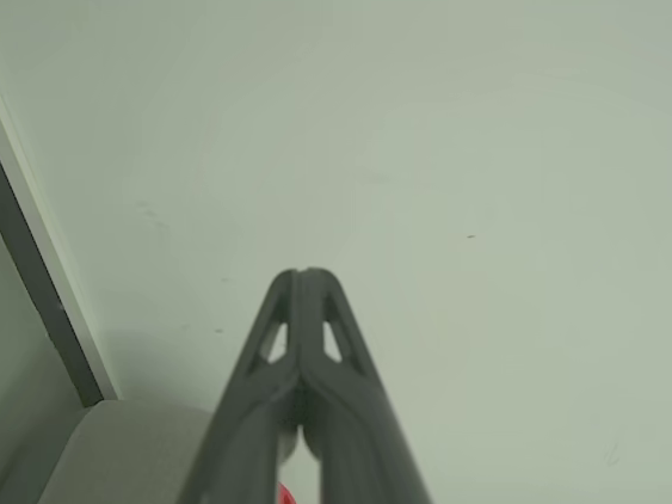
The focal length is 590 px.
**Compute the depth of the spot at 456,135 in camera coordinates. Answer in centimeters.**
63.7 centimeters

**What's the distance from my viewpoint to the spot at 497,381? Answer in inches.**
31.9 inches

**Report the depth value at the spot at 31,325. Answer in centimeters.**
77.1 centimeters

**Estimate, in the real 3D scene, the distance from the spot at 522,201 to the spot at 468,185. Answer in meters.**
0.066 meters

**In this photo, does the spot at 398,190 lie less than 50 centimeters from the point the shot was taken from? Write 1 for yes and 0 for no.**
0

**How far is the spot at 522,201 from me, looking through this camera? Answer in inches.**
26.6 inches

